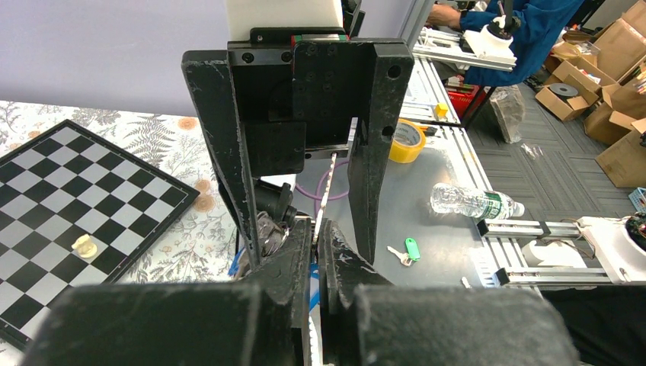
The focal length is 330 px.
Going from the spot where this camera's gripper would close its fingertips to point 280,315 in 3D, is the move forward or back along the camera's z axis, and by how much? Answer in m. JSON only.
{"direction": "back", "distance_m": 0.105}

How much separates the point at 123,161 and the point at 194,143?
139 millimetres

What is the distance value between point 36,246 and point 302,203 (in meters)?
0.431

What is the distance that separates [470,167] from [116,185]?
786 millimetres

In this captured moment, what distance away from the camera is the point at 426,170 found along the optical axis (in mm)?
791

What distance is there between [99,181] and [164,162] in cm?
11.8

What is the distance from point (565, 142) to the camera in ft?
8.030

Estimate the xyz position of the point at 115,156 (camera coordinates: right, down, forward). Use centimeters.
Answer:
(-39.4, -5.6, 61.3)

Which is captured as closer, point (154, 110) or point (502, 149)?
point (154, 110)

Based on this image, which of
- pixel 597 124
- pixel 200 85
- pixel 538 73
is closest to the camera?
pixel 200 85

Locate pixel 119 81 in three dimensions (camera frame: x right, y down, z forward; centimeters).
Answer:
(-42.9, -21.8, 67.7)

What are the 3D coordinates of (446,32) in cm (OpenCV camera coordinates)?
(46.0, -58.3, 123.2)

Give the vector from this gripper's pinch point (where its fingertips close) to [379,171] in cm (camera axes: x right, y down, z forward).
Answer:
(3.3, -2.7, 3.3)

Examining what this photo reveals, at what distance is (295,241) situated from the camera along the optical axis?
11.2 centimetres

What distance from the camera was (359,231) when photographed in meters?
0.194

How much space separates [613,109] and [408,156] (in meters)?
2.610

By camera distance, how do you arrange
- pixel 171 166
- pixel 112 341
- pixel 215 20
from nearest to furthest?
pixel 112 341, pixel 215 20, pixel 171 166

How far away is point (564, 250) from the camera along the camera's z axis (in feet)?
2.382

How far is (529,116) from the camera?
8.368 ft

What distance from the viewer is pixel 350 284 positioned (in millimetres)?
77

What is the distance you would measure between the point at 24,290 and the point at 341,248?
1.854 ft

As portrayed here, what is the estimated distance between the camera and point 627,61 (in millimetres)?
2648

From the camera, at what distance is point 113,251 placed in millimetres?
511

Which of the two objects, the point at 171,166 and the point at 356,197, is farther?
the point at 171,166

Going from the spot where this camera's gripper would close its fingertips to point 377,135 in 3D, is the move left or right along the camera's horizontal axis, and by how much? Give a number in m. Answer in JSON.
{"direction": "right", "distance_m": 0.031}

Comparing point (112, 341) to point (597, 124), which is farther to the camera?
point (597, 124)

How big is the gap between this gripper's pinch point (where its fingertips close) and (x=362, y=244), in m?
0.053
